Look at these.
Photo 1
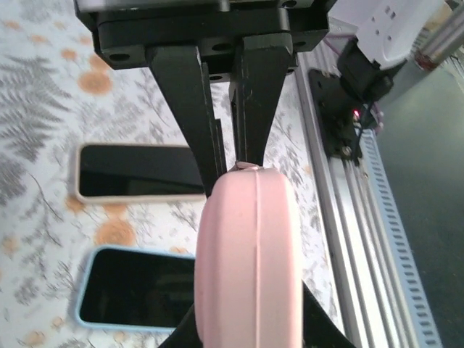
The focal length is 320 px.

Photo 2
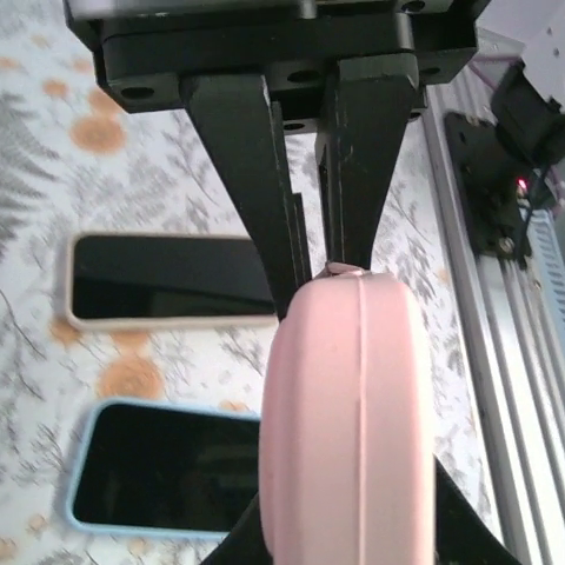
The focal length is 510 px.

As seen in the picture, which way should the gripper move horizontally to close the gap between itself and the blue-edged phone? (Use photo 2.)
Left.
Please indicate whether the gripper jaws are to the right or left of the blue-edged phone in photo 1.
Right.
